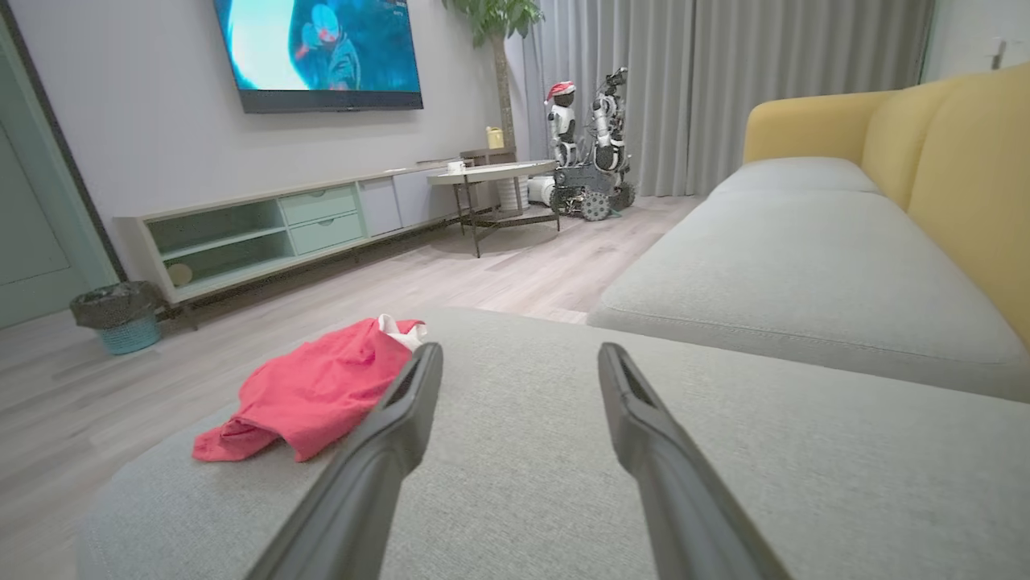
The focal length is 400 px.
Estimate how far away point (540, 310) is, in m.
1.502
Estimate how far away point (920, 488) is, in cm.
23.7
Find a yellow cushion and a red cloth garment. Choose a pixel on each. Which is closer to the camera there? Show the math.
Yellow cushion: pixel (899, 122), depth ≈ 133.2 cm
Red cloth garment: pixel (312, 391), depth ≈ 37.7 cm
Comparison: 37.7 < 133.2
Closer: red cloth garment
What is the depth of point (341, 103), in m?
2.307
